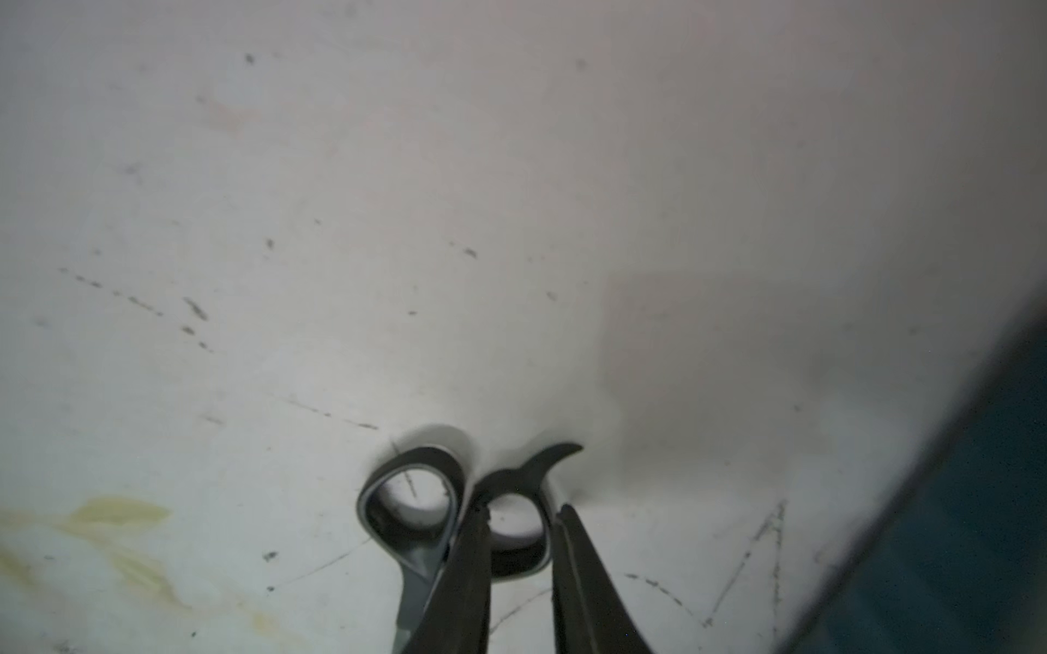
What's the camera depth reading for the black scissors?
roughly 10.5 centimetres
